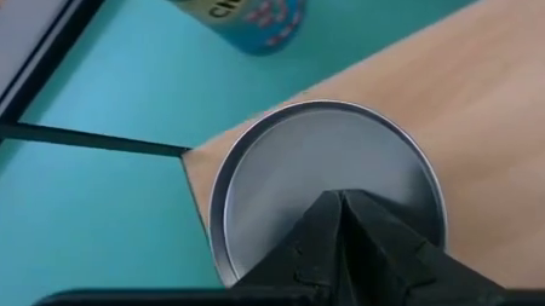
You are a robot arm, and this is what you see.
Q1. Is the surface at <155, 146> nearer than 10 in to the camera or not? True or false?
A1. True

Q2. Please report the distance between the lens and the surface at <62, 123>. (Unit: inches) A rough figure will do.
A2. Approximately 14 in

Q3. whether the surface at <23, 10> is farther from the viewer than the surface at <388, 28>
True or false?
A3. True

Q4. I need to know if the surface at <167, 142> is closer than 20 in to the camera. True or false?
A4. True

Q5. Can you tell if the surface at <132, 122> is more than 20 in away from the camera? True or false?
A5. False

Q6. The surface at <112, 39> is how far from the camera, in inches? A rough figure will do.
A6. Approximately 13 in

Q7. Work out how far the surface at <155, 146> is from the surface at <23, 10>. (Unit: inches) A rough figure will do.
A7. Approximately 10 in

